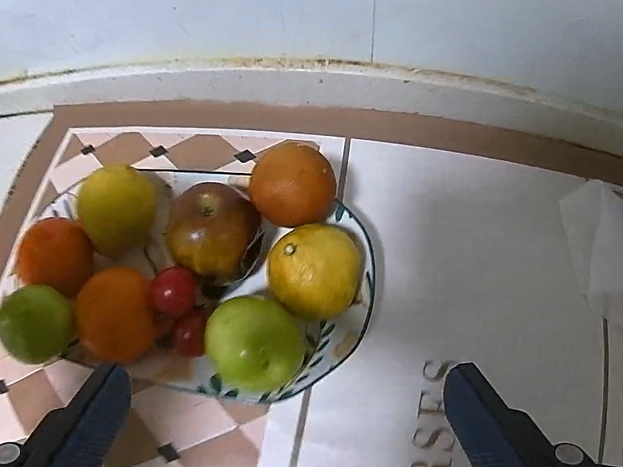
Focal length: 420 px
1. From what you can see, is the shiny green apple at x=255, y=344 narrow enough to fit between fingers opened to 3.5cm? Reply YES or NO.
NO.
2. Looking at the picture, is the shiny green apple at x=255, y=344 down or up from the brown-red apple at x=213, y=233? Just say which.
Down.
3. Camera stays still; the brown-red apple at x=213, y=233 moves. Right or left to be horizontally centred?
Right.
